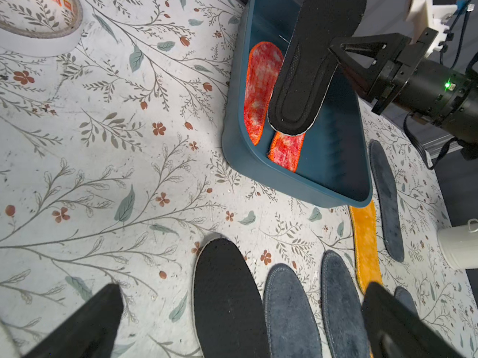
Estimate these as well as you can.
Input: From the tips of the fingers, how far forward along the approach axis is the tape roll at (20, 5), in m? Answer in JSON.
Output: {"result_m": 0.224}
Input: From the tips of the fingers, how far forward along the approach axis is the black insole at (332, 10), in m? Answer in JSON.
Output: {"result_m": 0.300}
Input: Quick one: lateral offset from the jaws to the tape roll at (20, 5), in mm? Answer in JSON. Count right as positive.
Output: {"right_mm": -223}
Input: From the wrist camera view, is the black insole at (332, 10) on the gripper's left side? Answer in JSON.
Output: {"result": false}
